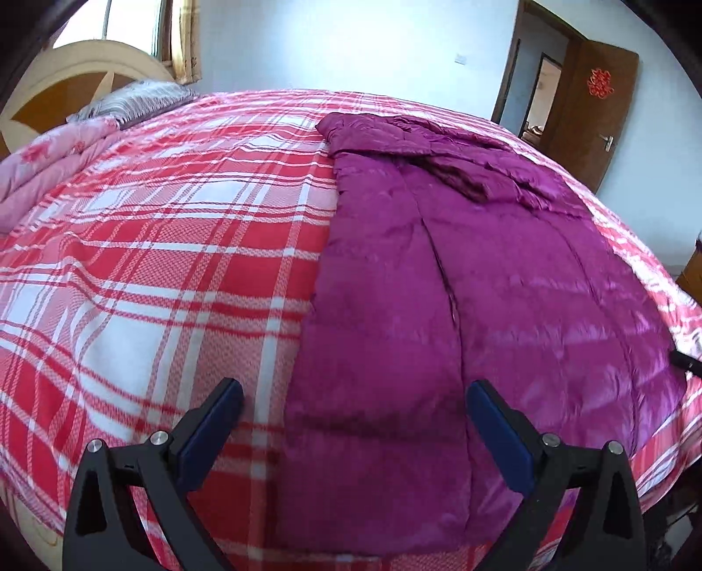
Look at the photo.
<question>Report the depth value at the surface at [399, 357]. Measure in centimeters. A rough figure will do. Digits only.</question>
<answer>12</answer>
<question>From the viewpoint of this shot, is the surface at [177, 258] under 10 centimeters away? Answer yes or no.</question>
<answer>No.</answer>
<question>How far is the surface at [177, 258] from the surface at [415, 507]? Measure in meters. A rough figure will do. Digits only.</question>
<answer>0.19</answer>
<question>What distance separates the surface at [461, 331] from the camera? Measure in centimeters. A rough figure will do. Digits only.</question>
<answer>13</answer>
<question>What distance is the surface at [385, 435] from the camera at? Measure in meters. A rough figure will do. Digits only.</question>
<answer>0.10</answer>
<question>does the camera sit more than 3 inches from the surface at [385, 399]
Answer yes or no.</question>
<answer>Yes.</answer>
